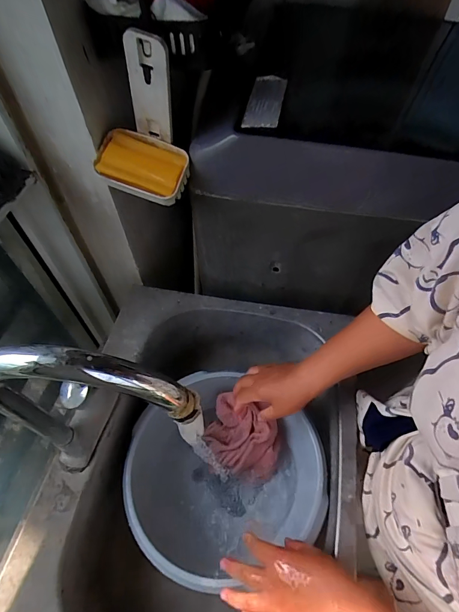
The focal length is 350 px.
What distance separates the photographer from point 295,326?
0.618 meters

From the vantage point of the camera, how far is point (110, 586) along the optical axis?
53.2 cm

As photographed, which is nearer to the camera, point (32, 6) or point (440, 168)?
point (32, 6)

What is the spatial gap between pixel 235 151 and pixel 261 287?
274 mm

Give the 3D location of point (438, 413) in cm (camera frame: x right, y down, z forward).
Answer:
(17.2, 8.9, 29.1)

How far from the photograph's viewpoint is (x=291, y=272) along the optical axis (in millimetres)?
631

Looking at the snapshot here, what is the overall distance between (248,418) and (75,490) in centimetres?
27.2

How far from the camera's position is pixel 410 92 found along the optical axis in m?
0.903

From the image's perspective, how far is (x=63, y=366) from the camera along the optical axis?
240 millimetres

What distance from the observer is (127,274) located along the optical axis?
2.328 ft

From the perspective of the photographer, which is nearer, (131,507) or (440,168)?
(440,168)

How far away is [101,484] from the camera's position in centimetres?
51.7

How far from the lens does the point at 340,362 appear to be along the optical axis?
447 mm

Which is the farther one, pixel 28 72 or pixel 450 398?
pixel 28 72

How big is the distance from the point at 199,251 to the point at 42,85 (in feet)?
1.028

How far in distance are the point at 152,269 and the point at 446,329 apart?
0.523 meters

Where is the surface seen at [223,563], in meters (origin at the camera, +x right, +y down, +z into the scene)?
(-0.007, 0.321, 0.442)

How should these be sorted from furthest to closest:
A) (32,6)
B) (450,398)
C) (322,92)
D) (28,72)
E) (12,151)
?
1. (322,92)
2. (12,151)
3. (28,72)
4. (32,6)
5. (450,398)

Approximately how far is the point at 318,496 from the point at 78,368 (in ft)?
1.336

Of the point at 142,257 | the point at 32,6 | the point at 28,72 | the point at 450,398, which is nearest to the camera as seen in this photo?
the point at 450,398

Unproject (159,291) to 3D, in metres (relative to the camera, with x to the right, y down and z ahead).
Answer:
(-0.130, -0.027, 0.656)

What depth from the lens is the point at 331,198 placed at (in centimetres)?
49.1

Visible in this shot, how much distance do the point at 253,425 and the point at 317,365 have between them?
0.190 m
